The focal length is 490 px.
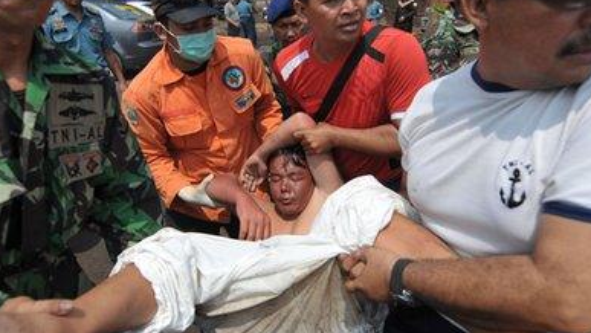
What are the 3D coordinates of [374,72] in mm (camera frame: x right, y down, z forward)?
(361, -428, 2244)

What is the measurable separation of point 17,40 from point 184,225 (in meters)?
1.53

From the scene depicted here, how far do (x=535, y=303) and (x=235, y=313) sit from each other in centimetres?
94

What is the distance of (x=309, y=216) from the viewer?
7.38 feet

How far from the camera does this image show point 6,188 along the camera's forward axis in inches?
46.5

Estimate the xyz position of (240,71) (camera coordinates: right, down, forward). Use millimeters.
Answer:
(-283, -491, 2528)

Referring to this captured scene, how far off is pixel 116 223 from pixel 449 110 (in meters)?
1.12

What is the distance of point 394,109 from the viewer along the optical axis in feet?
7.33

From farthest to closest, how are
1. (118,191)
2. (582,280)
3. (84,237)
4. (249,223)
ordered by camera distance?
(84,237), (249,223), (118,191), (582,280)

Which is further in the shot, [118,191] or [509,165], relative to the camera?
[118,191]

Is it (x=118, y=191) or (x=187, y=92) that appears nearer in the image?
(x=118, y=191)

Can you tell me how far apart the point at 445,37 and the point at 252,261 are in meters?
4.78

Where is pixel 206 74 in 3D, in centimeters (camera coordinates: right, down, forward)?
(-45, -47, 249)

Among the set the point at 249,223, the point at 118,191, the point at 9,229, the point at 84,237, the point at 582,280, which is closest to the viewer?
the point at 582,280

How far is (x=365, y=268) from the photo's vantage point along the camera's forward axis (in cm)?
141

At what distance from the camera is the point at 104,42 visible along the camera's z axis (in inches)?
221

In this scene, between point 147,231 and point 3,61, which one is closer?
point 3,61

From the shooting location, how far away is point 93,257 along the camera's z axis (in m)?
3.73

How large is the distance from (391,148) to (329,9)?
2.31 ft

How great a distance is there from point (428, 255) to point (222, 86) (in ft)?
4.94

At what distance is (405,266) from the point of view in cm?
128

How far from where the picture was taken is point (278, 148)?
7.55 ft

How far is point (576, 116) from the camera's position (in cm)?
106
